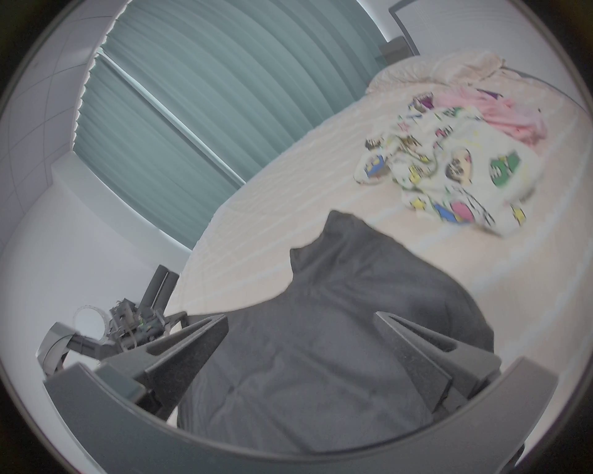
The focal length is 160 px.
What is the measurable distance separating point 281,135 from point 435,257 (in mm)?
1434

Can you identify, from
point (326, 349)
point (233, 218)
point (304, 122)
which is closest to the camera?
point (326, 349)

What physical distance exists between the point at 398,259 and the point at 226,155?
63.00 inches

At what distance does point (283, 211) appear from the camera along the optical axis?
461 millimetres

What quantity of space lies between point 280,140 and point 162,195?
5.101 ft

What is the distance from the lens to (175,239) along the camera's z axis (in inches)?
83.14

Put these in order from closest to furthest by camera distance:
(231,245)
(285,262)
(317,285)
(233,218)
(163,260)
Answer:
(317,285) → (285,262) → (231,245) → (233,218) → (163,260)

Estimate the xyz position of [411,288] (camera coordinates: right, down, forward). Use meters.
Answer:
(0.122, 0.054, 0.143)

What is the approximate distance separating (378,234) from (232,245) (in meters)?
0.51

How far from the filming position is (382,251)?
186 mm

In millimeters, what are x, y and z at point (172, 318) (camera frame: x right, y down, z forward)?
(-375, 247, 378)

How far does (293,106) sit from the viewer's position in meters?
1.06

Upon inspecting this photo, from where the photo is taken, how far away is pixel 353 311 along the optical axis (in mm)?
176

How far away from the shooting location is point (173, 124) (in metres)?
1.03

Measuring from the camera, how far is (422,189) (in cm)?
17.6

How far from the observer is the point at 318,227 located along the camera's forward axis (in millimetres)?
320

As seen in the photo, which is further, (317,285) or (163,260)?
(163,260)

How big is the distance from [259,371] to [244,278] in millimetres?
230

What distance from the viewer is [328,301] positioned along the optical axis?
20.4cm

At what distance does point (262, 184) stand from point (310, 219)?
572 mm

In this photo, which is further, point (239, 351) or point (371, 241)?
point (239, 351)

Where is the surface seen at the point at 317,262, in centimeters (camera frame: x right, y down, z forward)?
(3.3, 3.9, 24.4)

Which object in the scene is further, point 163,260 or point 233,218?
point 163,260
